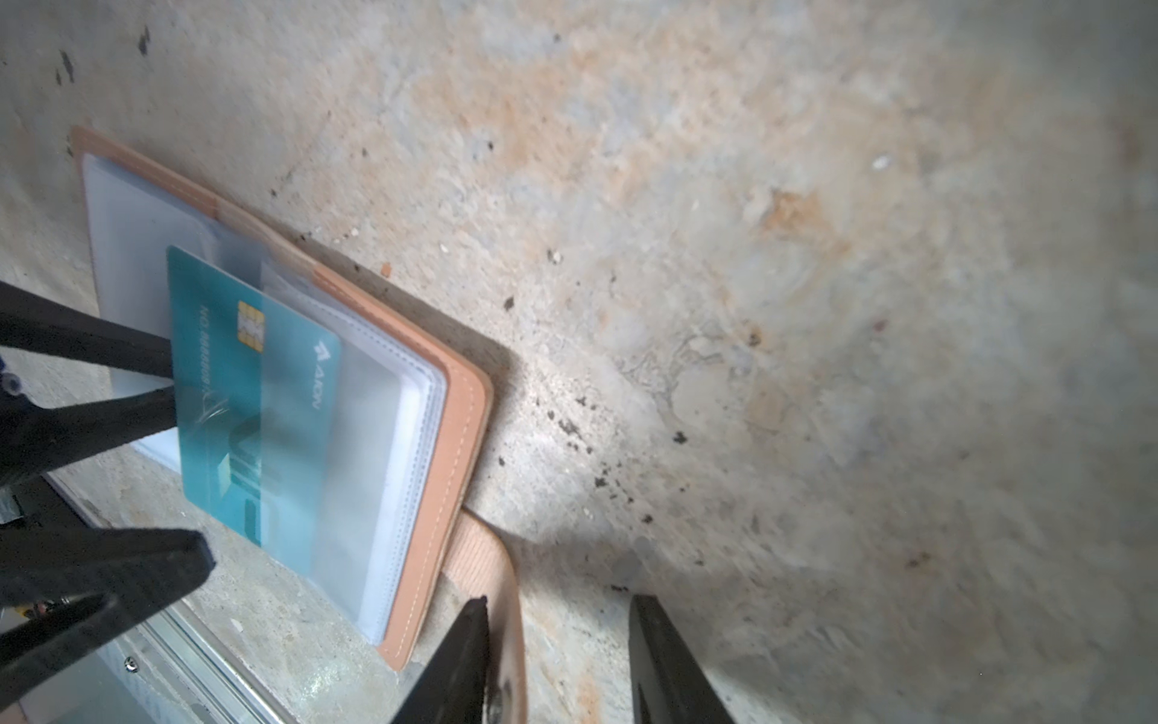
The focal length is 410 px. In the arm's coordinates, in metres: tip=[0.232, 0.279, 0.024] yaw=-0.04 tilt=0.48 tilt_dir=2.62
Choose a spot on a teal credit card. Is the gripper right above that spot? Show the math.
Teal credit card: pixel (255, 358)
Spot straight below the gripper: (570, 594)
Error right in the image ~ -0.093 m
Error up in the image ~ 0.052 m
Image right, in the arm's axes = (cos(yaw), sin(yaw)) = (cos(-0.04), sin(-0.04)) = (0.999, -0.040)
Image up, in the arm's axes = (-sin(yaw), cos(yaw)) = (0.040, 0.999)
Move = error right * image right + error up * image up = -0.093 * (0.999, -0.040) + 0.052 * (0.040, 0.999) = (-0.091, 0.056) m
New position = tip + move = (0.232, 0.279) + (-0.091, 0.056) = (0.141, 0.335) m
Distance to move = sqrt((-0.091)**2 + 0.056**2) = 0.107 m
Lined up (within 0.02 m)? 0.107 >= 0.02, so no
